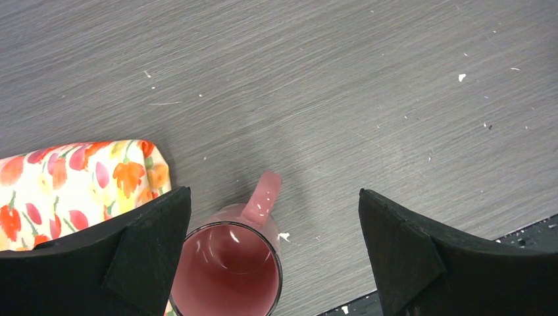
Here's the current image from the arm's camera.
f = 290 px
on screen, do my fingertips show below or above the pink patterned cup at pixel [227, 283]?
above
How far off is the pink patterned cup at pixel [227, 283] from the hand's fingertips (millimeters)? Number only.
187
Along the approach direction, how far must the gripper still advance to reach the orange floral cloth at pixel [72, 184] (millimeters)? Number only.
78
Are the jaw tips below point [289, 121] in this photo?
yes
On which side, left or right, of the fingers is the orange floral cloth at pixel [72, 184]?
left
